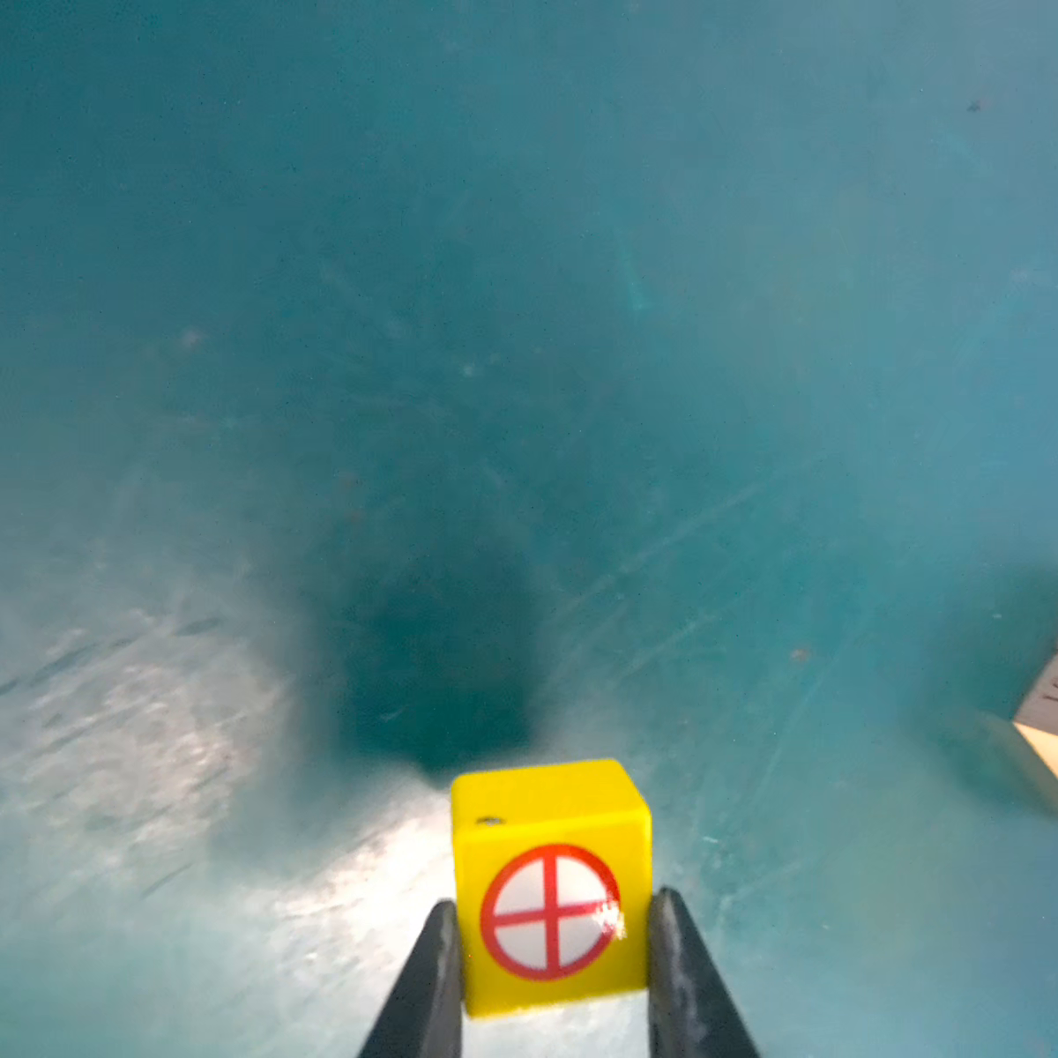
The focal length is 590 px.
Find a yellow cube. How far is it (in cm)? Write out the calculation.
Position in the image: (548, 828)
Opposite edges: (457, 895), (652, 879)
Size in pixels = √((652 − 457)² + (895 − 879)²) = 196 px
Actual size ≈ 2.7 cm
Distance from the camera = focal length × actual size / size in pixels = 590 × 2.7 / 196 = 8.1 cm
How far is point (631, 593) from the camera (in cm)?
12.8
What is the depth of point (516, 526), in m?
0.118
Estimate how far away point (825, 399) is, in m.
0.136
